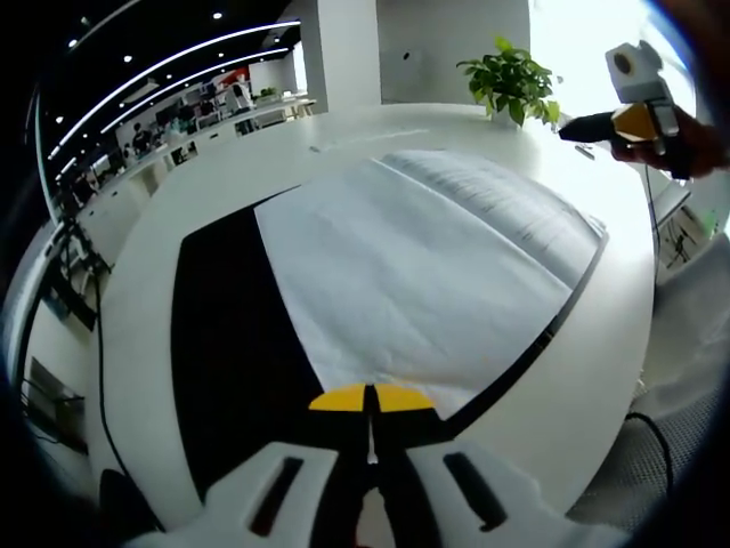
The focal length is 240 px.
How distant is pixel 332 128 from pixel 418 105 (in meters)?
0.65

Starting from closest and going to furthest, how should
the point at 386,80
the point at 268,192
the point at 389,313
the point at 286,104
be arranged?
1. the point at 389,313
2. the point at 268,192
3. the point at 286,104
4. the point at 386,80

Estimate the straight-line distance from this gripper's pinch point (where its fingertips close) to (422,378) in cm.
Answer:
2.7

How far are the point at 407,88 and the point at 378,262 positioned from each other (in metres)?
3.50

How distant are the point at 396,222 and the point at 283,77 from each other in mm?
7217

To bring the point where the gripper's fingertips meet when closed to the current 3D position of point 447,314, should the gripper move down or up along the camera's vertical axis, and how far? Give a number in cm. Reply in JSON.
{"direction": "up", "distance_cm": 3.2}

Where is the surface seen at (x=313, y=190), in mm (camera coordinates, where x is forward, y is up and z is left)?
(288, 107, 71)

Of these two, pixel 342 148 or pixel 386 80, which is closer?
pixel 342 148

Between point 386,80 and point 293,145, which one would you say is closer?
point 293,145

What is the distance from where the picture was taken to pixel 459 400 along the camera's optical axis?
0.11 meters

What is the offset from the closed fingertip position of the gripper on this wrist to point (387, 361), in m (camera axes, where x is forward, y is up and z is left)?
(0.016, 0.009, -0.007)

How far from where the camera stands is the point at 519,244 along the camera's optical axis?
182 millimetres

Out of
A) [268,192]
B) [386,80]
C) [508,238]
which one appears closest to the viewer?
[508,238]

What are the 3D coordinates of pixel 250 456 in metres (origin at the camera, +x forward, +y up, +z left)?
(0.093, -0.101, 0.066)

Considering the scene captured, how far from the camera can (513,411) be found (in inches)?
3.98

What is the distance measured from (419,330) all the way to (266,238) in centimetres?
17.3

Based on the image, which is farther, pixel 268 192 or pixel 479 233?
pixel 268 192

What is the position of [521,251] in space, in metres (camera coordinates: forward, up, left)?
(0.176, 0.019, -0.131)

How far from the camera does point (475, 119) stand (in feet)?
2.33

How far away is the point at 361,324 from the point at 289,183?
0.852 ft

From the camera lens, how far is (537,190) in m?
0.26

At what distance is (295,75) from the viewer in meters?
4.56

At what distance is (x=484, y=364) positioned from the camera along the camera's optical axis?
122 millimetres

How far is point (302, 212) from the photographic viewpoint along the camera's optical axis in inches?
9.85

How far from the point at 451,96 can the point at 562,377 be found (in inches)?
123.05

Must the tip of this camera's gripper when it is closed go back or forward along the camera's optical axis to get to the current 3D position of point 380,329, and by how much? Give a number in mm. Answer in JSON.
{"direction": "forward", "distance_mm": 31}

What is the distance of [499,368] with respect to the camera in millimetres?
119
